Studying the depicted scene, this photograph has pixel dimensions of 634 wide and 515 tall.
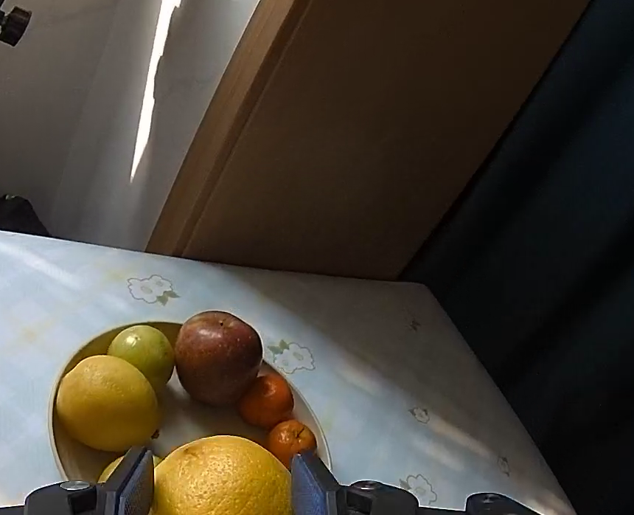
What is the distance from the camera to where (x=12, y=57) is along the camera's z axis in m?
0.857

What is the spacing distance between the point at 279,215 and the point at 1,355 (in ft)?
1.042

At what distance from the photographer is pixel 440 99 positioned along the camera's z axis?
550 mm

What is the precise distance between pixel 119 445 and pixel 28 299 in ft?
0.502

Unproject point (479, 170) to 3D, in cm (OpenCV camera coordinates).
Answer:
(20.4, -11.1, 66.2)

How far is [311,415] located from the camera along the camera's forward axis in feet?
1.298

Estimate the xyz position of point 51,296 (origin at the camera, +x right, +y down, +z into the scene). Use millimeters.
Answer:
(-200, 27, 383)

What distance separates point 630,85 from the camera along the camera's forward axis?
562 mm

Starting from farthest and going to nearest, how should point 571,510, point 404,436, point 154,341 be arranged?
point 571,510 > point 404,436 > point 154,341

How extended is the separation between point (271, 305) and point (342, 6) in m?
0.284

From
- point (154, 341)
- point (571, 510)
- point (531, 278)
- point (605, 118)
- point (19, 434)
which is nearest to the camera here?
point (19, 434)

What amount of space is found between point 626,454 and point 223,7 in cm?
66.4

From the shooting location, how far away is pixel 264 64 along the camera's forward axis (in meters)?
0.453

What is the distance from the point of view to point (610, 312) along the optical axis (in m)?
0.581

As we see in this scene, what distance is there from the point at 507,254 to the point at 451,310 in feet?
0.379

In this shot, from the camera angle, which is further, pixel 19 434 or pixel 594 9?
pixel 594 9

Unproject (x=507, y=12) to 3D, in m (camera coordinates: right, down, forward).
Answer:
(0.204, -0.255, 0.508)

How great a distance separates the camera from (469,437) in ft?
1.712

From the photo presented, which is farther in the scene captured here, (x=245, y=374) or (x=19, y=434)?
(x=245, y=374)

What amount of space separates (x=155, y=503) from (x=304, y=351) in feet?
1.190

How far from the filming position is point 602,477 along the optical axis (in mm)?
552

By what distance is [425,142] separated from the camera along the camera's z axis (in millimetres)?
581

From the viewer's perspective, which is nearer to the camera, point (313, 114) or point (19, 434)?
point (19, 434)
